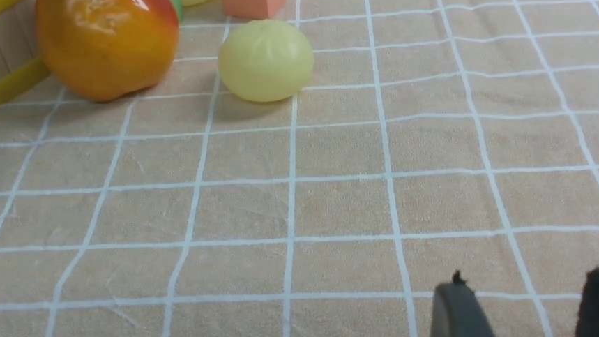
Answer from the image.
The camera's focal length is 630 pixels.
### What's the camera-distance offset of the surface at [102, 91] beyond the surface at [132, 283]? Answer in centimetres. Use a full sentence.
Seen from the camera, the surface at [102, 91] lies further off than the surface at [132, 283] by about 8.9 cm.

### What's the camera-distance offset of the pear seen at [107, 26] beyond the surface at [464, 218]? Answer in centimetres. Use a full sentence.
Seen from the camera, the pear seen at [107, 26] lies further off than the surface at [464, 218] by about 4.9 cm.

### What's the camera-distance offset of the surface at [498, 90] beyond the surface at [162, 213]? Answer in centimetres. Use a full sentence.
Seen from the camera, the surface at [498, 90] lies further off than the surface at [162, 213] by about 4.9 cm.

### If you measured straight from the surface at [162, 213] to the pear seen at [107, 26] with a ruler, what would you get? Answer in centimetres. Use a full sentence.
The Euclidean distance from the surface at [162, 213] to the pear seen at [107, 26] measures 11.2 cm.

